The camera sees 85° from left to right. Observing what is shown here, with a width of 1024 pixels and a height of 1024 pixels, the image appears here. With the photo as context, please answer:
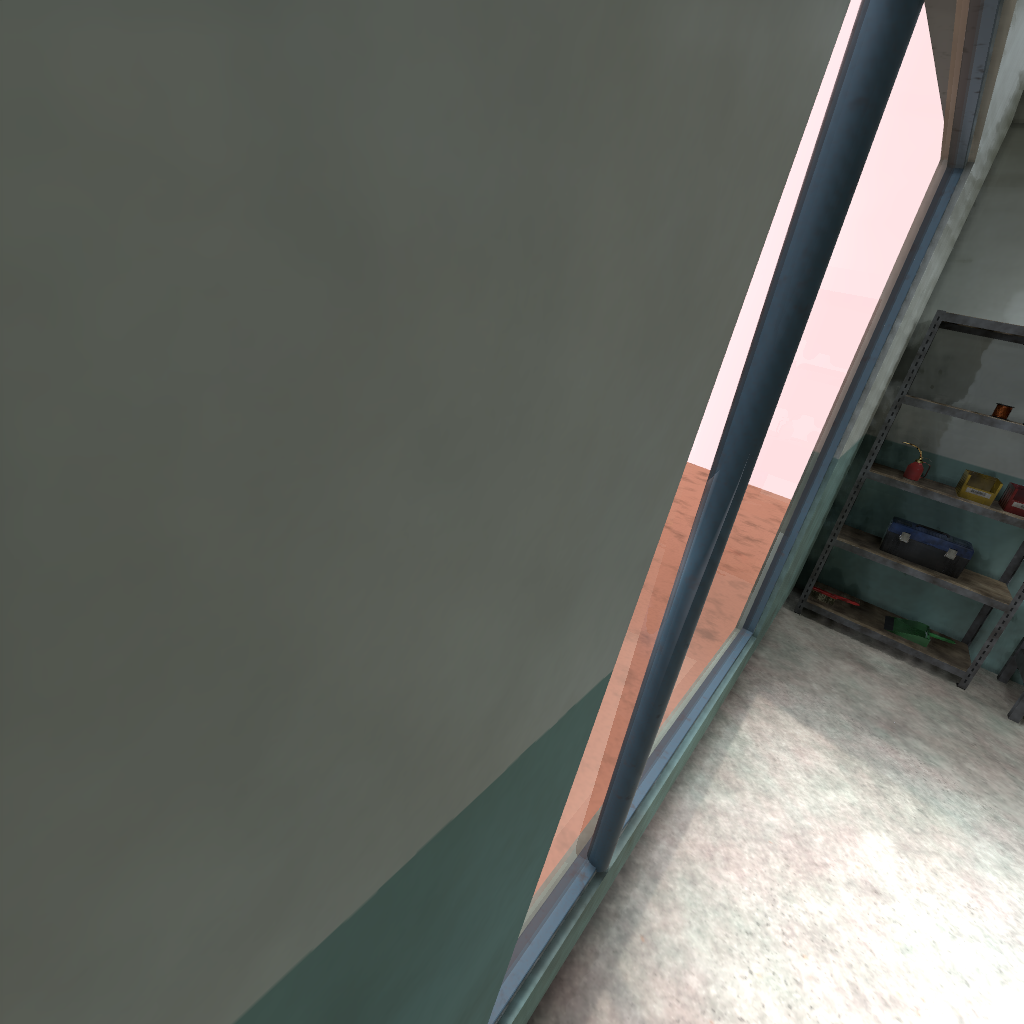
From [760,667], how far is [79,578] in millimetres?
3049

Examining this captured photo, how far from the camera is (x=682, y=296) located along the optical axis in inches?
13.56

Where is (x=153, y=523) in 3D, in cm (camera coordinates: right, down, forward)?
(-8.8, 0.3, 13.7)

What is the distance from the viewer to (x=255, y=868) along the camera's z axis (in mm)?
225

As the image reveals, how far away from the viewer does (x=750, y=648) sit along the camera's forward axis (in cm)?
250.1

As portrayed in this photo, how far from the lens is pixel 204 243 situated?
0.122 meters

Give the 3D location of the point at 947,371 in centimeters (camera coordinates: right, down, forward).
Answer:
(246.7, -79.6, 317.2)

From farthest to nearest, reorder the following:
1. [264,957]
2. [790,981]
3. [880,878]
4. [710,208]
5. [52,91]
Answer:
[880,878]
[790,981]
[710,208]
[264,957]
[52,91]

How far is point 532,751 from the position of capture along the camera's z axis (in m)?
0.464

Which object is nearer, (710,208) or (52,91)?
(52,91)

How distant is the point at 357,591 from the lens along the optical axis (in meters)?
0.208

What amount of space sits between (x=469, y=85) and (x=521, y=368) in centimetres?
9.9

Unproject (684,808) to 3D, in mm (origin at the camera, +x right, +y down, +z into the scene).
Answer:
(568, 977, 1846)

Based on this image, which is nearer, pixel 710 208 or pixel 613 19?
pixel 613 19

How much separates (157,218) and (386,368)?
7.3cm

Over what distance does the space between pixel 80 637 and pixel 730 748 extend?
2.413m

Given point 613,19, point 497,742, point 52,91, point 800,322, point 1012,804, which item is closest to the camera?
point 52,91

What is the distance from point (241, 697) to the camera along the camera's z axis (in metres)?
0.183

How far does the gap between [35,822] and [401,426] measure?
14.6cm

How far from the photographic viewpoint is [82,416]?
0.383 ft

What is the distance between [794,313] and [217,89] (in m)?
0.706

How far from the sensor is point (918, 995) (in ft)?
4.760
